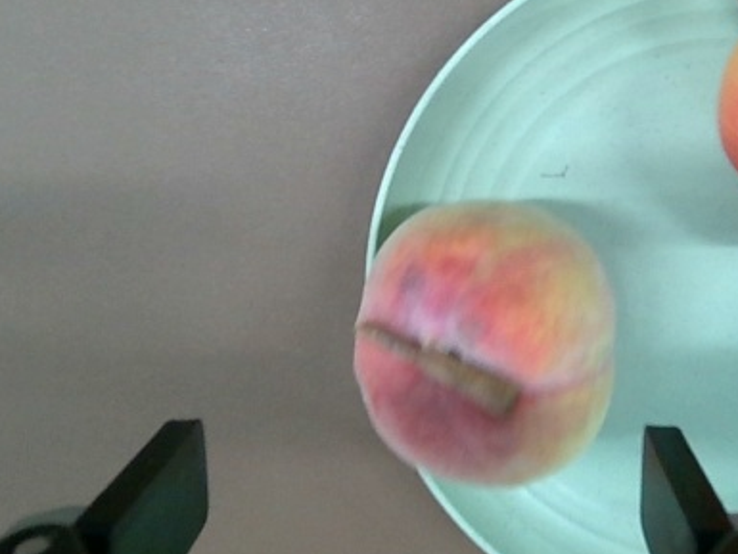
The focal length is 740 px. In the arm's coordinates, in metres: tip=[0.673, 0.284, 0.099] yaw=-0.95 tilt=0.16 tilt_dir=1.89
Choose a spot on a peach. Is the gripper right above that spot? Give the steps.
Peach: at (485, 321)
Spot straight below the gripper: (456, 391)
Gap right in the image ≈ 0.008 m
Gap up in the image ≈ 0.019 m
Image right, in the arm's axes = (cos(yaw), sin(yaw)) = (cos(-0.95), sin(-0.95)) = (0.582, -0.813)
Image up, in the arm's axes = (-sin(yaw), cos(yaw)) = (0.813, 0.582)
Move = gap right * image right + gap up * image up = 0.008 * (0.582, -0.813) + 0.019 * (0.813, 0.582) = (0.020, 0.005) m
Target = tip + move = (0.673, 0.284) + (0.020, 0.005) = (0.693, 0.289) m
Length of the move = sqrt(0.020^2 + 0.005^2) = 0.021 m
Lined up (within 0.02 m)? 0.021 >= 0.02, so no
